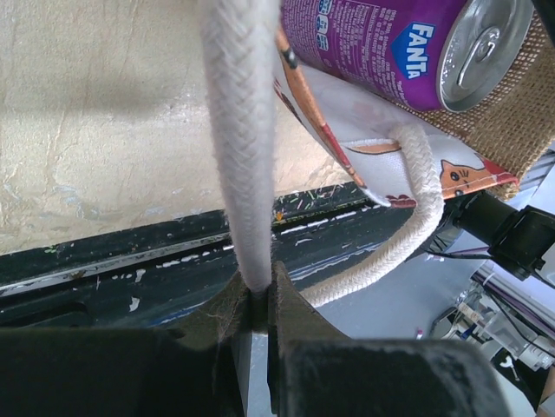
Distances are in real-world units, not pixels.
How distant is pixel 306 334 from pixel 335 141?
2.46 inches

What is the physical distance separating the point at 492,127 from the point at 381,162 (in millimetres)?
64

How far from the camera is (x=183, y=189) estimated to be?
0.234m

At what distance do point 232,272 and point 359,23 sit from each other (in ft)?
0.739

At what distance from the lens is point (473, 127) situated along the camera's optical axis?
153 millimetres

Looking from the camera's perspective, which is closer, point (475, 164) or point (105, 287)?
point (475, 164)

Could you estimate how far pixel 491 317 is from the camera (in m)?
0.778

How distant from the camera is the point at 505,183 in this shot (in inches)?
5.41

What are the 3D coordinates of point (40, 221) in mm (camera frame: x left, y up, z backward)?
(139, -5, -193)

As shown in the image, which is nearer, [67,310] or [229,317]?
[229,317]

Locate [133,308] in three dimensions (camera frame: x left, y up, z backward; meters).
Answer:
(0.117, -0.077, -0.265)

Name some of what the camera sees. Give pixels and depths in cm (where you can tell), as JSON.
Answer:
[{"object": "Fanta can", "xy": [390, 44], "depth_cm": 13.6}, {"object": "white rope handle", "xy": [238, 130]}, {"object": "bag", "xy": [512, 130], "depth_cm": 14.2}]

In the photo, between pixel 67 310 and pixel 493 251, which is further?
pixel 493 251

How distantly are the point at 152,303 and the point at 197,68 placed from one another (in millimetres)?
185

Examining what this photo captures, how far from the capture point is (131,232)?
0.235 m

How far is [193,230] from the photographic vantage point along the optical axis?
0.264 metres

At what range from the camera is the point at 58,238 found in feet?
0.670

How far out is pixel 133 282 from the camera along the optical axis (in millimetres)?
253
